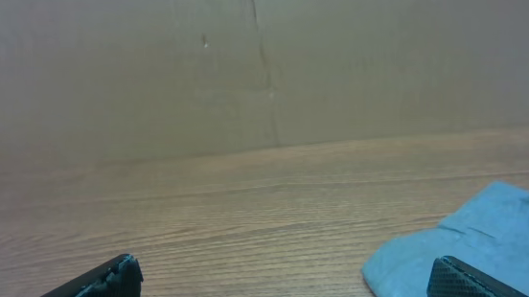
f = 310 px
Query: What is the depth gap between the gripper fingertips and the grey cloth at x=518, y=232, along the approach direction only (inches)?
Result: 7.8
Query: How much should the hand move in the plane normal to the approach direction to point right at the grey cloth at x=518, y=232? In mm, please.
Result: right by 250, down by 139
